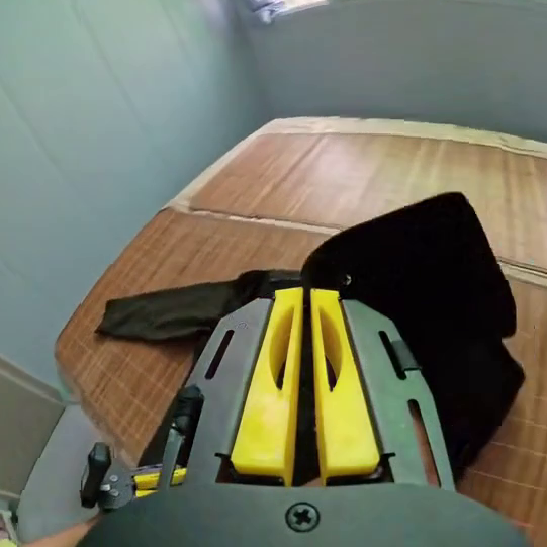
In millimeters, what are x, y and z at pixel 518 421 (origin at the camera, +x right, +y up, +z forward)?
(471, -277, 359)

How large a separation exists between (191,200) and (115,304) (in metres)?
0.554

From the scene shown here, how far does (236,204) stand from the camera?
3.577 feet

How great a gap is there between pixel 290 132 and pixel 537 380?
145.7cm

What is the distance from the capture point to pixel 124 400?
696 millimetres

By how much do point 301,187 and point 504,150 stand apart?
33.74 inches

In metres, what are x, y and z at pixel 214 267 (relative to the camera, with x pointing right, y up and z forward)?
(-0.188, 0.022, 0.894)

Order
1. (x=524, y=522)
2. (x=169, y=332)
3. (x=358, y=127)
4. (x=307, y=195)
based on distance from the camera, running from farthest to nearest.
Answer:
1. (x=358, y=127)
2. (x=307, y=195)
3. (x=169, y=332)
4. (x=524, y=522)

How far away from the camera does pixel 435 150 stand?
957 millimetres

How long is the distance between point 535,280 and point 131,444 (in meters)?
1.125

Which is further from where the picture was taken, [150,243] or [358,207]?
[150,243]

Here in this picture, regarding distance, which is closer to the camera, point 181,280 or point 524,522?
point 524,522

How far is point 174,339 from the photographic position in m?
0.768

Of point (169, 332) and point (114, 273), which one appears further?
point (114, 273)

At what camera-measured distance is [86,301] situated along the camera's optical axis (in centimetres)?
105.6

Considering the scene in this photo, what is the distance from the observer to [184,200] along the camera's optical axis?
1260 mm

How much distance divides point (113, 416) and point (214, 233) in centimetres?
68.3

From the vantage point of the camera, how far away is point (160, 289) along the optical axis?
924mm

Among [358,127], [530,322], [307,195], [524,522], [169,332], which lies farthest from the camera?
[358,127]

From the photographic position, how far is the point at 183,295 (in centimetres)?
86.4

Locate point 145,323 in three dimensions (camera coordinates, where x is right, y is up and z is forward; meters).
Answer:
(-0.415, -0.148, 0.851)

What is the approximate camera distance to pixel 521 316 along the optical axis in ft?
1.562

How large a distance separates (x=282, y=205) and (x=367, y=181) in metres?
0.313
